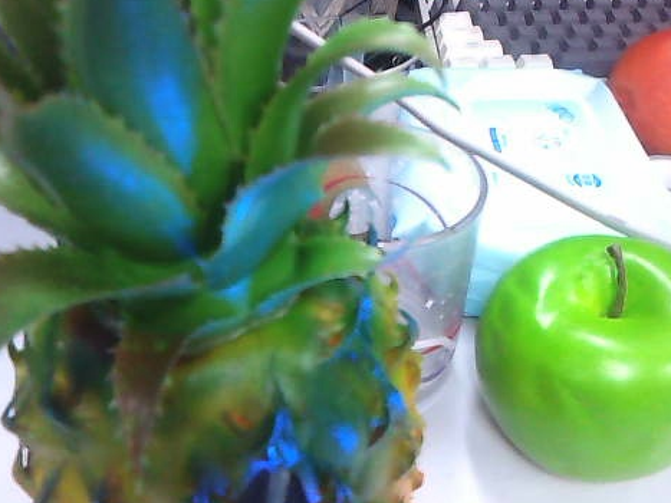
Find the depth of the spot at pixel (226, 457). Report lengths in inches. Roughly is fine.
5 inches
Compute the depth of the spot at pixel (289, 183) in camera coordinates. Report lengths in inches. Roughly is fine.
4 inches
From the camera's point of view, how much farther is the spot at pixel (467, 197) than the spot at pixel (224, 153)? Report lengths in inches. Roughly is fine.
5 inches
